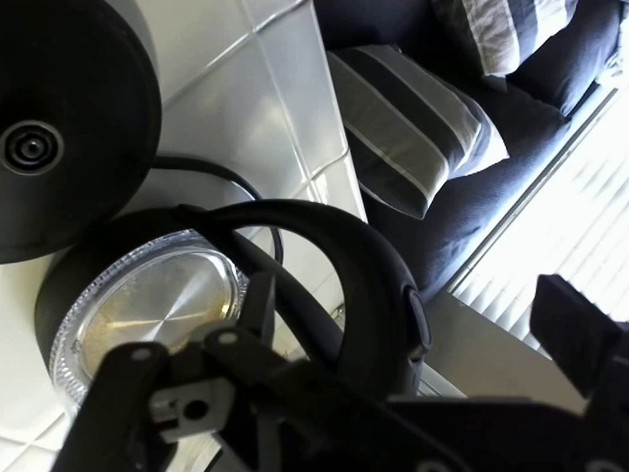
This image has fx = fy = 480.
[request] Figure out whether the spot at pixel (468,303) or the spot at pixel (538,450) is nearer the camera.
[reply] the spot at pixel (538,450)
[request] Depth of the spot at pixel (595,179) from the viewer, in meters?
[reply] 1.544 metres
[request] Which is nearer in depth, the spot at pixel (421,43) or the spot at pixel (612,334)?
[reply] the spot at pixel (612,334)
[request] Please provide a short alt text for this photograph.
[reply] A robot gripper is positioned above a kettle on a white tiled counter, with striped cushions on a dark sofa beyond.
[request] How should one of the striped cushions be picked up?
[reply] Grasp a soft edge or corner of the cushion firmly and lift it away from the sofa.
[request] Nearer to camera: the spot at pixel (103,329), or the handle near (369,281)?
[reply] the handle near (369,281)
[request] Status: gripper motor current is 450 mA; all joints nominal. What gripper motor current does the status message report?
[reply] 450 mA
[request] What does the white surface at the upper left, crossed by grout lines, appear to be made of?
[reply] Glazed ceramic tile
